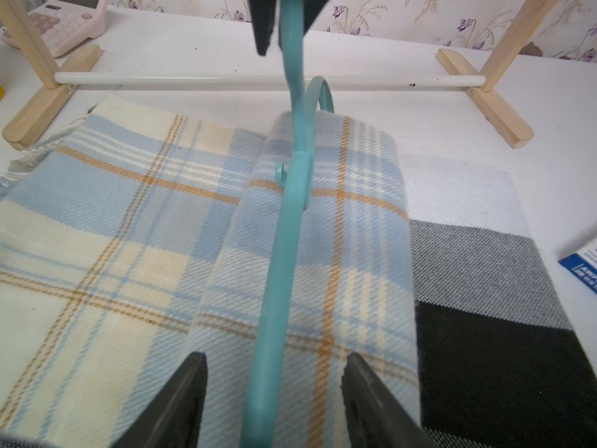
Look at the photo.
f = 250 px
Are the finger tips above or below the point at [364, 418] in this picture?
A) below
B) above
B

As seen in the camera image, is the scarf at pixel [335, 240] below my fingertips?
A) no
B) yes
A

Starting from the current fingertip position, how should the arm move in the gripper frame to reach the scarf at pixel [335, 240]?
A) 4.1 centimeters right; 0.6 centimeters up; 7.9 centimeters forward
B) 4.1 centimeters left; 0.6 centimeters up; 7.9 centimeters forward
A

